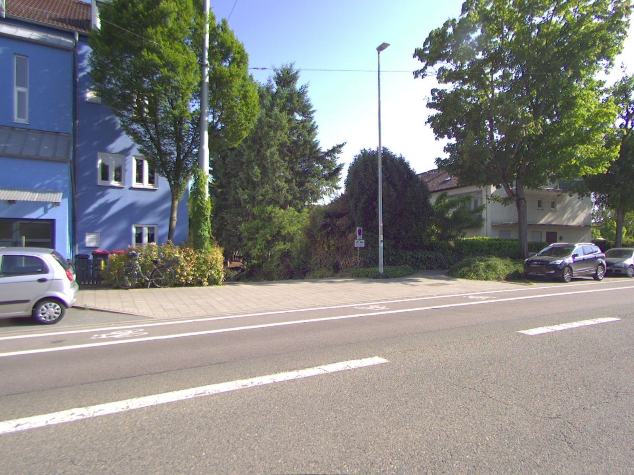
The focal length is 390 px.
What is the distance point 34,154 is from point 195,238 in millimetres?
5404

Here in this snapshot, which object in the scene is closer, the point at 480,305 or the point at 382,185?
the point at 480,305

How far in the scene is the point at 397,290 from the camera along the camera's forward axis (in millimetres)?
12901

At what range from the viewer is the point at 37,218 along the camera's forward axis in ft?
40.7

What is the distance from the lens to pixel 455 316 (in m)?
7.58

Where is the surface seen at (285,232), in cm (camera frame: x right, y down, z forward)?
(-260, -40, 3234)

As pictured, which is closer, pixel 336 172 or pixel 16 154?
pixel 16 154

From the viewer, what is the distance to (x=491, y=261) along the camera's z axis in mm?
18189

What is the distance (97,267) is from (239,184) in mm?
23849

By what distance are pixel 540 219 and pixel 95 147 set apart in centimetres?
3385

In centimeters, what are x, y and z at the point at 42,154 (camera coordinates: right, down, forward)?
(-860, -251, 1231)

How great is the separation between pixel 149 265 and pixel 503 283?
1296cm

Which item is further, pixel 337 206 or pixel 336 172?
pixel 336 172

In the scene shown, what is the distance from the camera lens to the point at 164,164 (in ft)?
46.9

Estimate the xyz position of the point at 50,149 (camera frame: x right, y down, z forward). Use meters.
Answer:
(-8.63, -2.75, 12.70)

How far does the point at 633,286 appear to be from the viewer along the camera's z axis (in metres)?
13.2

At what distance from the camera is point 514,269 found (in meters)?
18.7

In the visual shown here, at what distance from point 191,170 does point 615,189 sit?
86.5ft

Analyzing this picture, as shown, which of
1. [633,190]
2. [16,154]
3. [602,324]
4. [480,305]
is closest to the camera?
[602,324]

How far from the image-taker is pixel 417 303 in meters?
9.71

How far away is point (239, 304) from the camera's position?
400 inches

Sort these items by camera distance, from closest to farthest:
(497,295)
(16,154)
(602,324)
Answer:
(602,324)
(497,295)
(16,154)

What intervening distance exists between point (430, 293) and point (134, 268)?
367 inches
